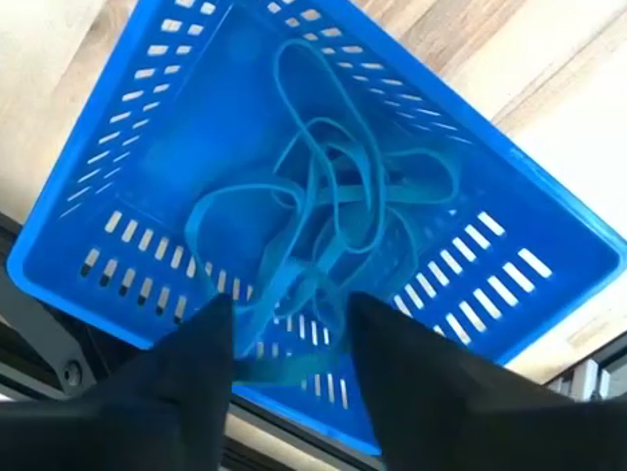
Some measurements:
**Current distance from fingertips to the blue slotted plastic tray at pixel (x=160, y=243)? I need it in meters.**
~0.08 m

